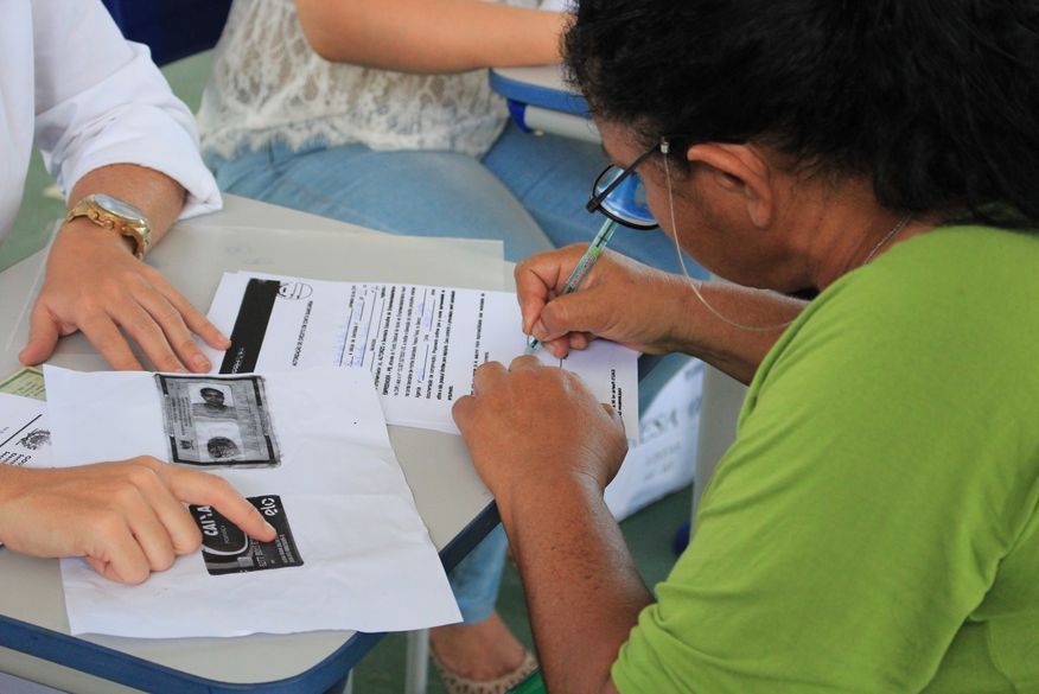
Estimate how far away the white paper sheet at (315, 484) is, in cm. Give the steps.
Endpoints: (62, 587), (451, 587)
Physical span ~ 29.1 cm
Span in pixels = 451 - 62 = 389 px
Focal length ~ 1190 px
Depth = focal length * physical span / span in pixels = 1190 * 29.1 / 389 = 89.0 cm
